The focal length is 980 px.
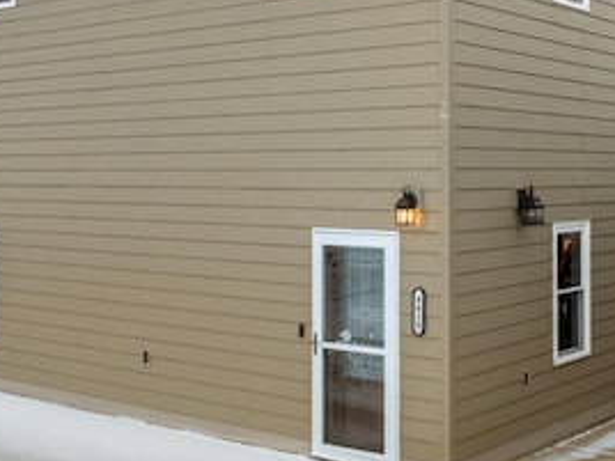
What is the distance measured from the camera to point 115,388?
1002 centimetres

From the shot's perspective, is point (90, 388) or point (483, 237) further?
point (90, 388)

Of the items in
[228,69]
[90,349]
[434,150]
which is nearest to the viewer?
[434,150]

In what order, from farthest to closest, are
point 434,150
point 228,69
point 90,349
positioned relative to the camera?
1. point 90,349
2. point 228,69
3. point 434,150

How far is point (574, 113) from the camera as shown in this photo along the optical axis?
28.7 ft

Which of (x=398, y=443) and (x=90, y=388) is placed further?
(x=90, y=388)

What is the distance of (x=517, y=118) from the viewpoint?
7.96 m

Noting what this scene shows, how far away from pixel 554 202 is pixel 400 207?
1.82 m

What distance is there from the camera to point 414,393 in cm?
758

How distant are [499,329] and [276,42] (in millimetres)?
3012

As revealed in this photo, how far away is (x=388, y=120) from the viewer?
7526 mm

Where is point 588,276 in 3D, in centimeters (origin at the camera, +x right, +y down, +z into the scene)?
(261, 43, 909)

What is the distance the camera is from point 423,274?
741 centimetres

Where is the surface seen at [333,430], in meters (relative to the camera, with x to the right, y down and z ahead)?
(0.22, 1.60, 8.17)

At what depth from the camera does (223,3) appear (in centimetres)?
871

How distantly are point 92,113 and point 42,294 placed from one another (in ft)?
6.80

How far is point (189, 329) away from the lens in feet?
30.4

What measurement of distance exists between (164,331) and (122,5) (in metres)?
3.18

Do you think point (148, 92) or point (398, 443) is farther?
point (148, 92)

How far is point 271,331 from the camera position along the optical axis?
8574 mm

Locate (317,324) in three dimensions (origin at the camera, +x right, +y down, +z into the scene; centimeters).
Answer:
(9, 76, 819)

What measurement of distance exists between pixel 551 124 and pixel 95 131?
458cm

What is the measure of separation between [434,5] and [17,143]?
5615mm
